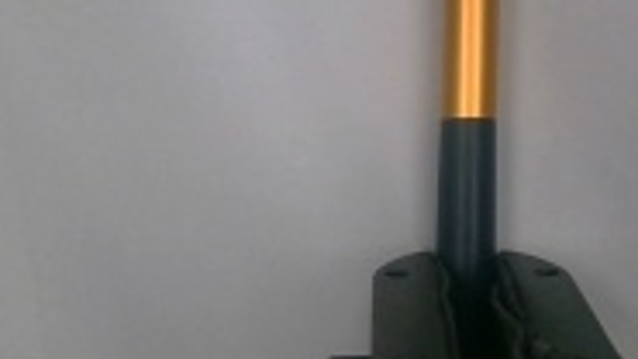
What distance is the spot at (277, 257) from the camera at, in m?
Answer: 0.112
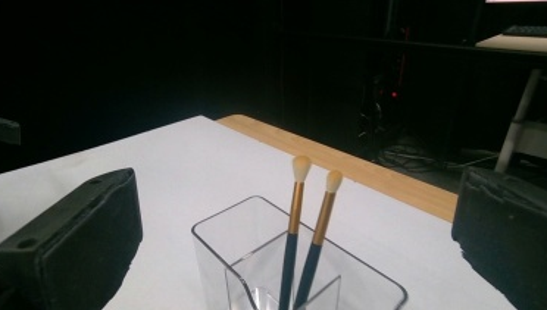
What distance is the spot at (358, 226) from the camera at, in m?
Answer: 0.369
